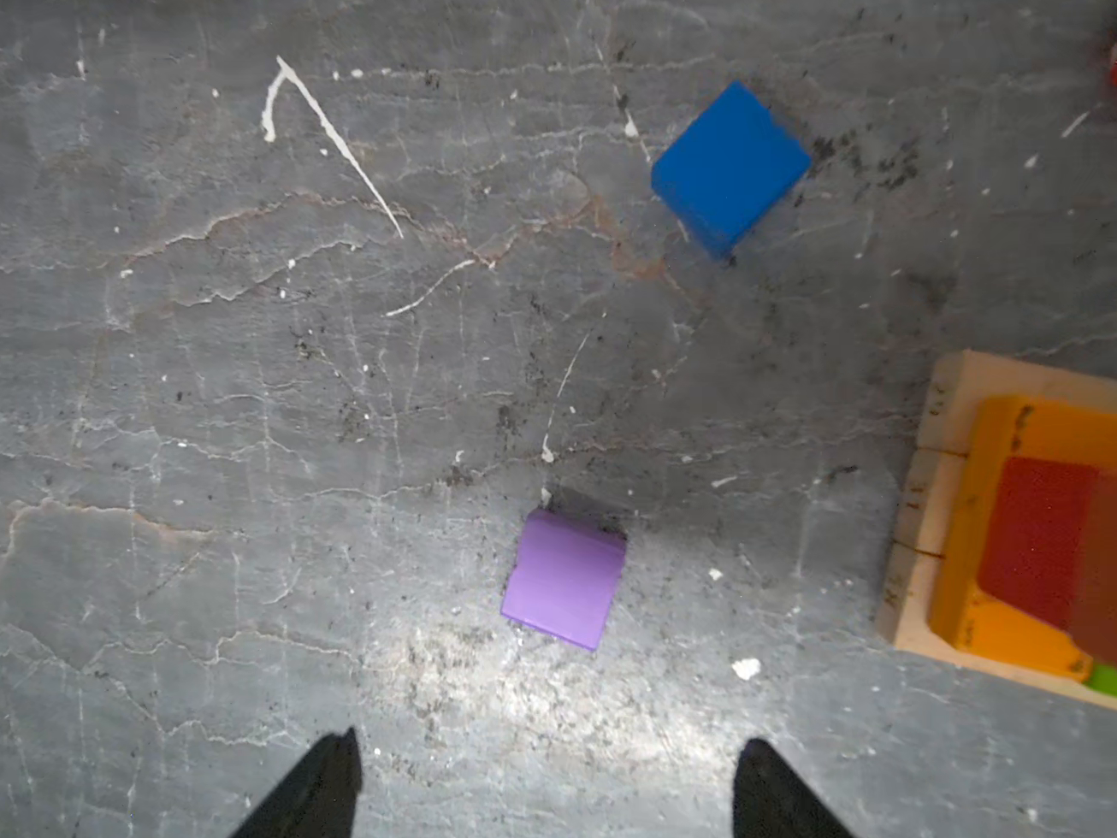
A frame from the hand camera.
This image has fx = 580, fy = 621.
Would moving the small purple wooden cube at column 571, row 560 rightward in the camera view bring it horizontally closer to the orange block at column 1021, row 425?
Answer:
Yes.
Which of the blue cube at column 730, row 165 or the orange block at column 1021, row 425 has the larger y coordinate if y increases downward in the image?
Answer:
The orange block.
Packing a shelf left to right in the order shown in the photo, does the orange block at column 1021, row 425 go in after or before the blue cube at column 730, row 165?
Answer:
After.
